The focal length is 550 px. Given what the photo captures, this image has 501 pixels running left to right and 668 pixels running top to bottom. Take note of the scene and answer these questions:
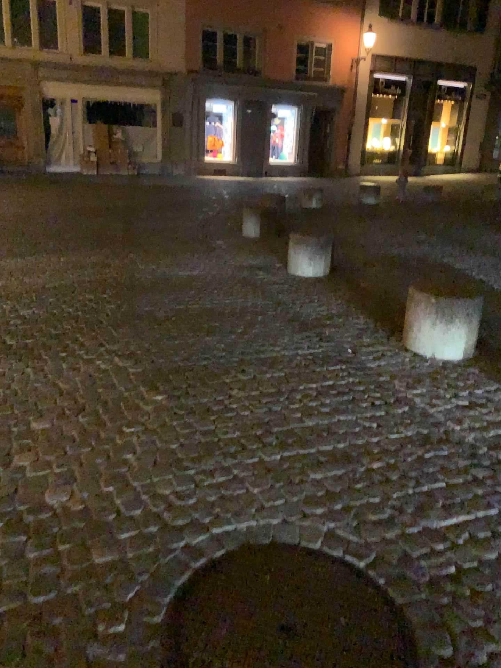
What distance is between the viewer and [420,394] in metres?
3.24

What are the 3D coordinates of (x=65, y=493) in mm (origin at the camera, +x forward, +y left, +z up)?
(2174, 725, -656)

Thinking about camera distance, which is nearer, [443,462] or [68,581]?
[68,581]

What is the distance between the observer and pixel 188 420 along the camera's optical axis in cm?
276

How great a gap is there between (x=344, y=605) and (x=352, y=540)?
1.02 feet

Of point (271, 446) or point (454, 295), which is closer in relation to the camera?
point (271, 446)

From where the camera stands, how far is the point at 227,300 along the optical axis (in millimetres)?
4754

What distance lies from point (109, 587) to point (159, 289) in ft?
11.2

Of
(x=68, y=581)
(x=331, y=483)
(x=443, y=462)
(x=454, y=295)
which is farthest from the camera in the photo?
(x=454, y=295)

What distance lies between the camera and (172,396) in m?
2.99

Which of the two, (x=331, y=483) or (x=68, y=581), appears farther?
(x=331, y=483)

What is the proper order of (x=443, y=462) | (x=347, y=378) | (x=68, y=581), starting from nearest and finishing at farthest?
(x=68, y=581) → (x=443, y=462) → (x=347, y=378)

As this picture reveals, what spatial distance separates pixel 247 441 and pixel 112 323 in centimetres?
183

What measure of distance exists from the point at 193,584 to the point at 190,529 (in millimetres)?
255

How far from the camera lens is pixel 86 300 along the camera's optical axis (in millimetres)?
4520

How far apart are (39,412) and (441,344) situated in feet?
8.42

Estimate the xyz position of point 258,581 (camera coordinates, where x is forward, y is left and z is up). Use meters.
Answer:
(1.80, -0.03, -0.83)

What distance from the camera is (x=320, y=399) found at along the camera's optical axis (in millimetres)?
3086

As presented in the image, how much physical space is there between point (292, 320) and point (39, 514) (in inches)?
104

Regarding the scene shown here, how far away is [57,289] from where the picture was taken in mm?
4742

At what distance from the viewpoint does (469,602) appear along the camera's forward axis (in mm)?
1768

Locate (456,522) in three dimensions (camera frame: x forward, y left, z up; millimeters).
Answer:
(2143, -804, -758)

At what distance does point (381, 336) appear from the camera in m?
4.13
